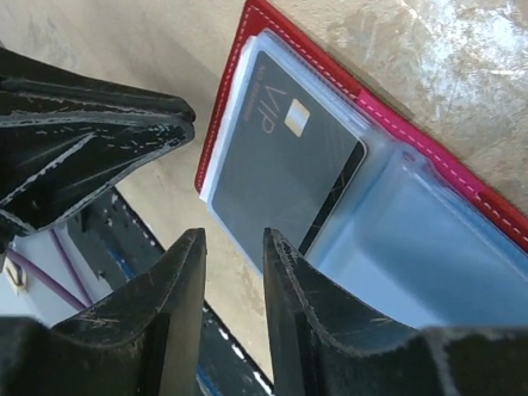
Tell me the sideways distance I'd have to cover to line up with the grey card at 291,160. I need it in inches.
Right by 0.8 in
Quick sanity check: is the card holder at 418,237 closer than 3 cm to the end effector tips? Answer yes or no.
No
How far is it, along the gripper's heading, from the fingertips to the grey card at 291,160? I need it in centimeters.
About 2.9 cm
